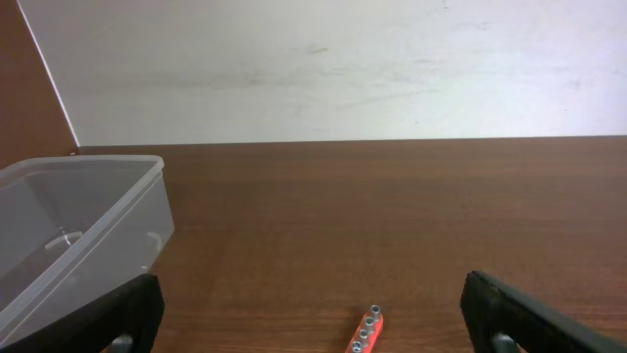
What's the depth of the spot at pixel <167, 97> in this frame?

The z-distance from the camera to the spot at pixel <167, 97> is 60.3 centimetres.

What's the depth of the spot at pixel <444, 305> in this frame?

The z-distance from the camera to the spot at pixel <444, 305> is 28.8 centimetres.

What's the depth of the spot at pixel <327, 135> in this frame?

The z-distance from the camera to the spot at pixel <327, 135> is 62.6 centimetres.

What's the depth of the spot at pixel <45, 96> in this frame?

The z-distance from the camera to the spot at pixel <45, 96> is 58.0 centimetres.

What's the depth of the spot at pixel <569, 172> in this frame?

The z-distance from the camera to the spot at pixel <569, 172> is 48.5 centimetres.

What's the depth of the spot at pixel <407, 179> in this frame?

The z-distance from the camera to the spot at pixel <407, 179> is 48.5 centimetres.

